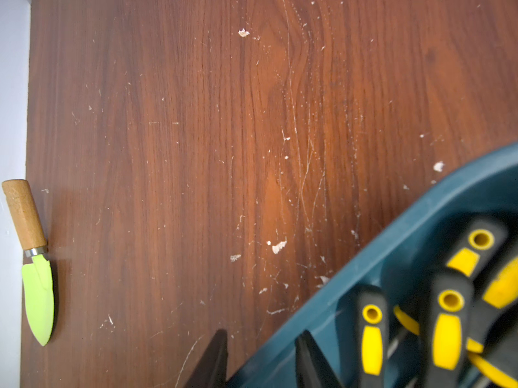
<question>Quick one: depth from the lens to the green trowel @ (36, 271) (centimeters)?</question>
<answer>26 centimeters</answer>
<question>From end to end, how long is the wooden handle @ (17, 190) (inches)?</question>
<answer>3 inches</answer>
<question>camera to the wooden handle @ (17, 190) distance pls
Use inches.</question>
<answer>10 inches</answer>
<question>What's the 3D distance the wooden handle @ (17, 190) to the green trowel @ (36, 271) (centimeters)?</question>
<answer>9 centimeters</answer>
